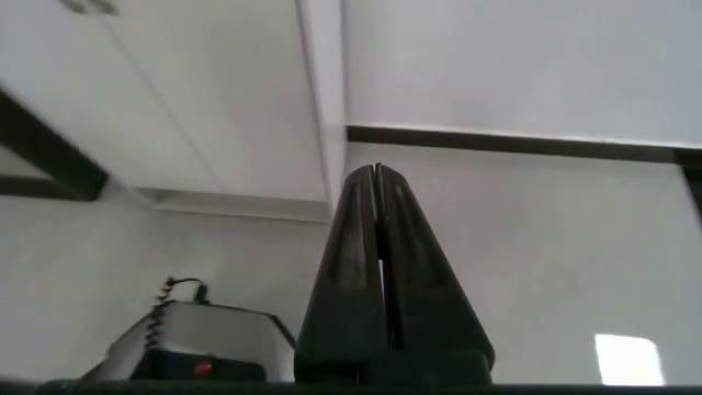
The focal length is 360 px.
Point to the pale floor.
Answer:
[527,241]

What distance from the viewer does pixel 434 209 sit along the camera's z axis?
941mm
